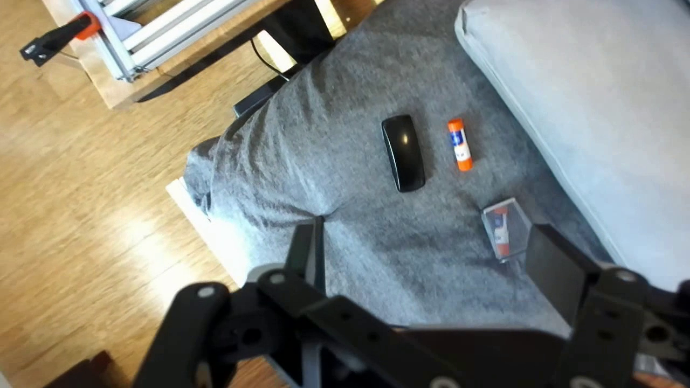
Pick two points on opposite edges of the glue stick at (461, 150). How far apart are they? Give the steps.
Actual size ≈ 10.8 cm
Opposite edges: (454, 118), (466, 171)
Apparent size = √((466 − 454)² + (171 − 118)²) = 54 px
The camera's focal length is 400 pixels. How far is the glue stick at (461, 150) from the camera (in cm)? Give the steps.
Depth = focal length × actual size ÷ apparent size = 400 × 10.8 ÷ 54 = 80.0 cm
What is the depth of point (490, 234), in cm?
83.0
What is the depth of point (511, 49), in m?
0.614
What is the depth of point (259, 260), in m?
0.902
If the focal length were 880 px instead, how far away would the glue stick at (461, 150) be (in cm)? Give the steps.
Depth = focal length × actual size ÷ apparent size = 880 × 10.8 ÷ 54 = 176.0 cm
